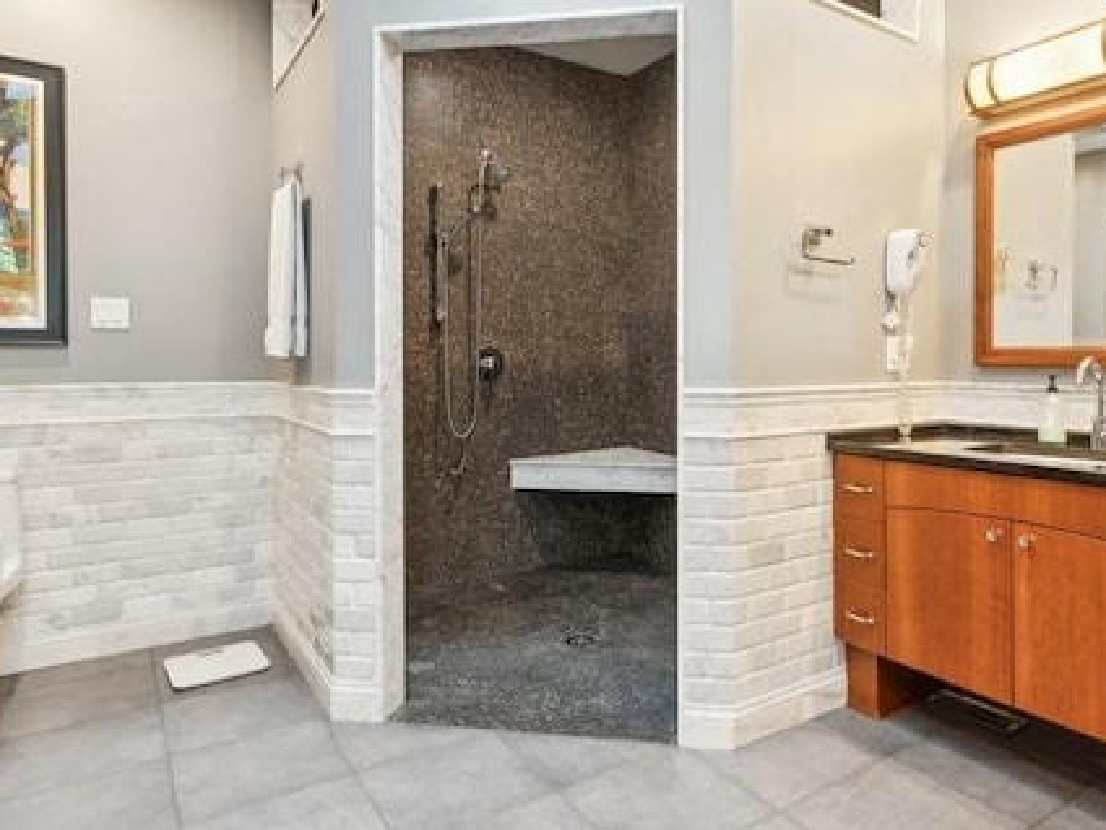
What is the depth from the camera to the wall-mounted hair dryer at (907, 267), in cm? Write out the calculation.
Opposite edges: (905, 227), (905, 296)
Real size across the view ≈ 23.7 cm
Size in pixels = 296 − 227 = 69 px
Focal length ≈ 750 px
Distance = focal length × real size ÷ size in pixels = 750 × 23.7 ÷ 69 = 257.6 cm
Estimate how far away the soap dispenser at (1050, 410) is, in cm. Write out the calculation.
Opposite edges: (1051, 374), (1051, 444)
Real size across the view ≈ 22.5 cm
Size in pixels = 444 − 374 = 70 px
Distance = focal length × real size ÷ size in pixels = 750 × 22.5 ÷ 70 = 241.1 cm
